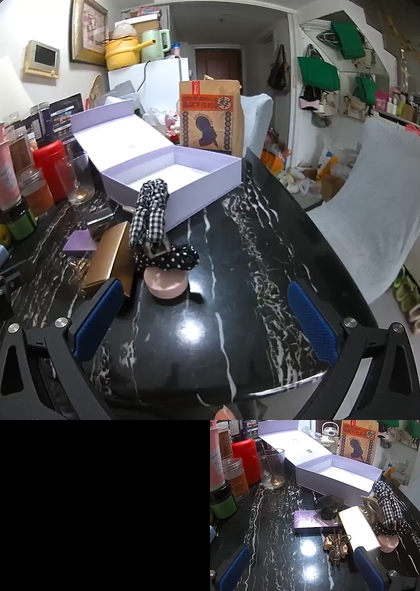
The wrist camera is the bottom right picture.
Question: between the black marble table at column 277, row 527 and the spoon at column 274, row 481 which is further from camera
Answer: The spoon

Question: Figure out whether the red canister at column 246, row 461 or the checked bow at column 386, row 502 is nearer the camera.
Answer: The checked bow

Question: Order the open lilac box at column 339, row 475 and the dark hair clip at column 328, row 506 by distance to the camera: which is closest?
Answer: The dark hair clip

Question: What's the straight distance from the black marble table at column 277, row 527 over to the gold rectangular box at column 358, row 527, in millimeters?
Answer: About 158 millimeters

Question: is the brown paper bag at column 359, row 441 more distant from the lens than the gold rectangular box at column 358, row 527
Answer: Yes

